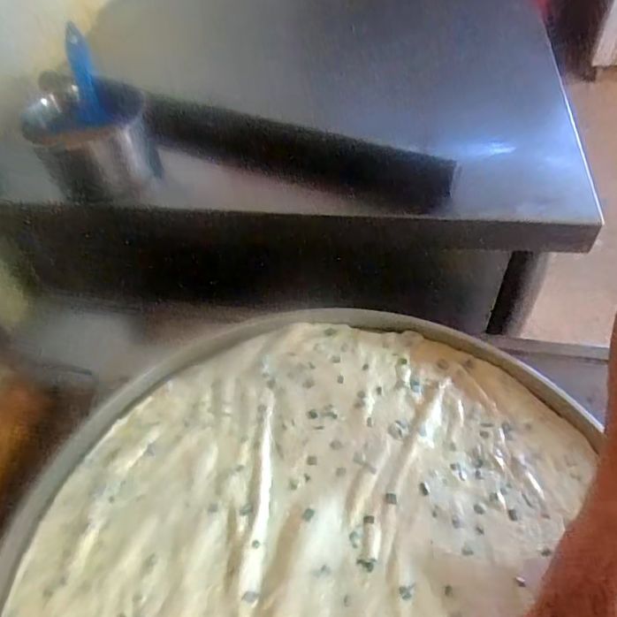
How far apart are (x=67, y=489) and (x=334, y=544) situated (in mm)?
265

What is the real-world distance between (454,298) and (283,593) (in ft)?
1.490

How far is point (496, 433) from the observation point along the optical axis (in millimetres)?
503

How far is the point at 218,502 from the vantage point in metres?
0.477

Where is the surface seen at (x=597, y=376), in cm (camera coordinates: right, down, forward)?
(32.2, 7.5, 57.5)

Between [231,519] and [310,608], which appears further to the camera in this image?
[231,519]

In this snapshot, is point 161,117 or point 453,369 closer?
point 453,369

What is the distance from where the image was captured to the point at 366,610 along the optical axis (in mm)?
417

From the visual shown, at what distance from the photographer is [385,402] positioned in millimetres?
531

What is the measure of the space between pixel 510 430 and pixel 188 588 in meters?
0.328

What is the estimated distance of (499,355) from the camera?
543 mm

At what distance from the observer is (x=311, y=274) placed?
69.2cm

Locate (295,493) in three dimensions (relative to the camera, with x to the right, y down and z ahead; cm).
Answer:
(-1.2, 17.2, 47.9)

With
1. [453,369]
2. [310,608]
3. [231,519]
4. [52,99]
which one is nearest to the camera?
[310,608]

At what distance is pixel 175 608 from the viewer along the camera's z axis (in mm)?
429

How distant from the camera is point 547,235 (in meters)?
0.575

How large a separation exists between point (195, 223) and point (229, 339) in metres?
0.167

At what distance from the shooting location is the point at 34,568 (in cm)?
45.3

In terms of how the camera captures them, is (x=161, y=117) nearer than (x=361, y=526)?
No

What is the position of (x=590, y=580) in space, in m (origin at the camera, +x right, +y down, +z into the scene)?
(0.206, 0.199, 0.377)

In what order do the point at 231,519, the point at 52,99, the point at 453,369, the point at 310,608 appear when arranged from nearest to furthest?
the point at 310,608 < the point at 231,519 < the point at 453,369 < the point at 52,99

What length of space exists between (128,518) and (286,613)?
166mm

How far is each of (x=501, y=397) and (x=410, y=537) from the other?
16.8 centimetres
